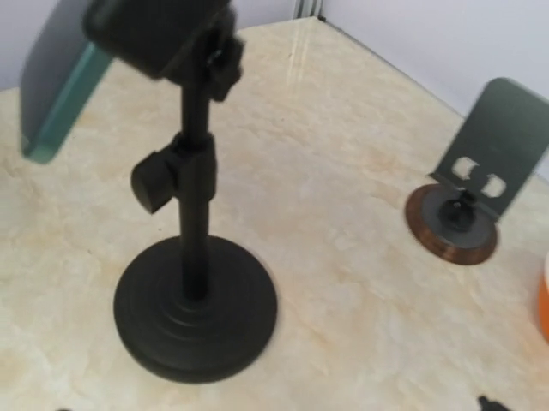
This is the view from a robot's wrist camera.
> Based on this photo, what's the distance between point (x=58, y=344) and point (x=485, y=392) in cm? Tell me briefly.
As the crow flies, point (x=58, y=344) to point (x=485, y=392) is 29.7 cm.
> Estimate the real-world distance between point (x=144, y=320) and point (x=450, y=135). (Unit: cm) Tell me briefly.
Going straight from point (x=144, y=320) to point (x=450, y=135) covers 39.1 cm.
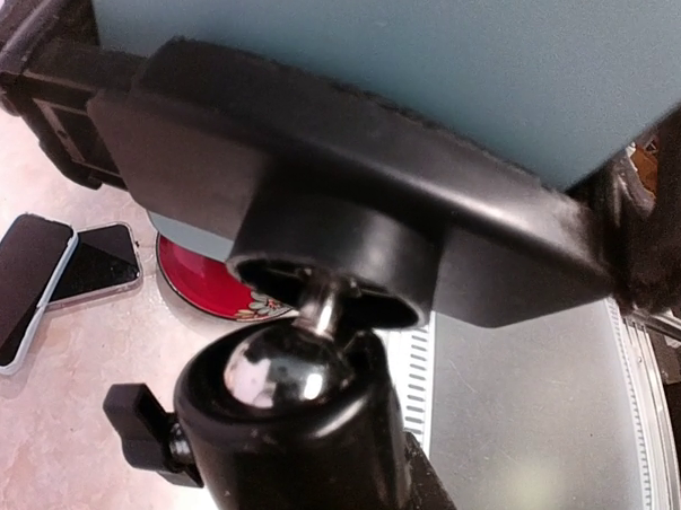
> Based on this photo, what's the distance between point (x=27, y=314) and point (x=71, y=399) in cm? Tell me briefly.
As the crow flies, point (x=27, y=314) to point (x=71, y=399) is 7.7 cm.
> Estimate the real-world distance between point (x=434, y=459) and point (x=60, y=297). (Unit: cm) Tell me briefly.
Going straight from point (x=434, y=459) to point (x=60, y=297) covers 35.2 cm.
